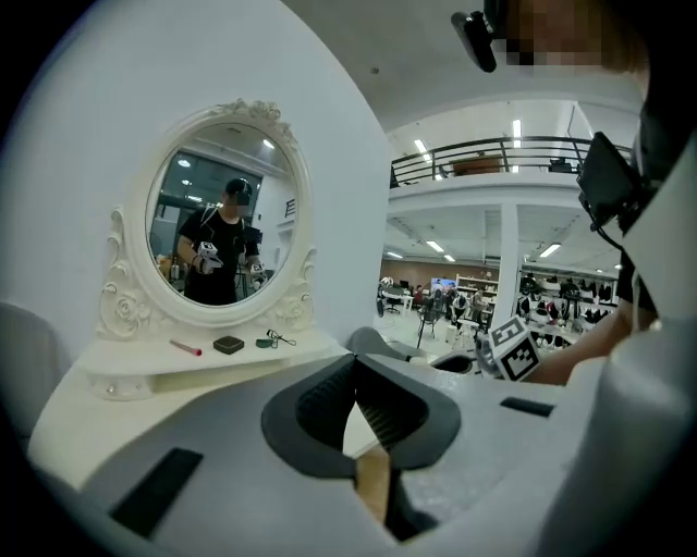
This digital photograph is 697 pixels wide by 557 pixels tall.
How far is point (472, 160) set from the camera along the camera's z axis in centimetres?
209.4

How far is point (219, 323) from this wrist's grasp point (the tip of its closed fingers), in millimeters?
472

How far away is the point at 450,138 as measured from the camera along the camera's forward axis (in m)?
3.40

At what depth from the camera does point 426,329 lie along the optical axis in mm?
4108

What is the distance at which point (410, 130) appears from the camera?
352.5 centimetres

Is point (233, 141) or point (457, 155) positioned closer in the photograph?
point (233, 141)

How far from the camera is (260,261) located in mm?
499

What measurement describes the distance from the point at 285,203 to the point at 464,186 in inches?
108.30

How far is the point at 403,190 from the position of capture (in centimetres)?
280.0

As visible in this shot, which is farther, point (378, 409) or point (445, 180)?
point (445, 180)

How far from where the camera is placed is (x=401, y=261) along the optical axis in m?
5.80

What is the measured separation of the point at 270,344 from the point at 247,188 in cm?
49.1

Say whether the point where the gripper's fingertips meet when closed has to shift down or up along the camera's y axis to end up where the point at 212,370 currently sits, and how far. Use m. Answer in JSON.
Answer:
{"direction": "down", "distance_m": 0.223}

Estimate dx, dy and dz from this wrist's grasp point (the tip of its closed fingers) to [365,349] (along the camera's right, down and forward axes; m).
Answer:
(0.073, 0.361, 0.756)

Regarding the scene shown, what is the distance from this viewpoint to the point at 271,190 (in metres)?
0.49

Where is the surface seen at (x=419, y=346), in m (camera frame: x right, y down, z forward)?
(1.451, 1.500, 3.158)

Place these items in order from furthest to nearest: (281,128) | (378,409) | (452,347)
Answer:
(452,347) → (281,128) → (378,409)

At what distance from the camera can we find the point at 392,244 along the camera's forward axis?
16.209ft

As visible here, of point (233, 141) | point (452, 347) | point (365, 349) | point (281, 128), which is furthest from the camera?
point (452, 347)

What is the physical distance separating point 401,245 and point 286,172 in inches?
191.42

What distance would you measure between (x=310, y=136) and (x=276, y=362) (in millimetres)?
820

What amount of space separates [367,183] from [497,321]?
2.37 metres

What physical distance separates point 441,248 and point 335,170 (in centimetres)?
502.7

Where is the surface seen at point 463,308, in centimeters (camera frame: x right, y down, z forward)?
(270.3, 79.4, 346.9)

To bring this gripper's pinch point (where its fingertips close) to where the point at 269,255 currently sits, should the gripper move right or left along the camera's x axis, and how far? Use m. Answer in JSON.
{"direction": "left", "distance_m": 0.281}

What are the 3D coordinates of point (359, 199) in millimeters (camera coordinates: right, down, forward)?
(45, -383, 783)

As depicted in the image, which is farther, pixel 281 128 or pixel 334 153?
pixel 334 153
